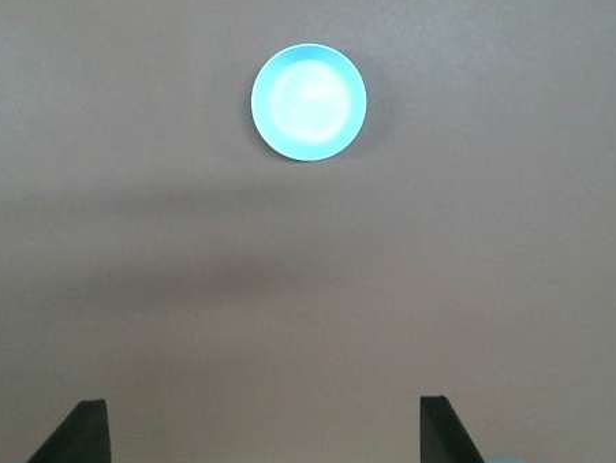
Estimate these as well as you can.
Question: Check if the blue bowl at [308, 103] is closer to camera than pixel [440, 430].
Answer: No.

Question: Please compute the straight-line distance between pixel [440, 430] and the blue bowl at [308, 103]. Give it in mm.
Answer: 496 millimeters or so.

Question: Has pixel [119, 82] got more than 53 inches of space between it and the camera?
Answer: No.

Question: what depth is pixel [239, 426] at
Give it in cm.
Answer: Looks like 68.2 centimeters.

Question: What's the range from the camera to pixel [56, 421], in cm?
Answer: 68.7 centimeters from the camera.

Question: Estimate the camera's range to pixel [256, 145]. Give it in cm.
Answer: Its depth is about 60.1 centimeters.

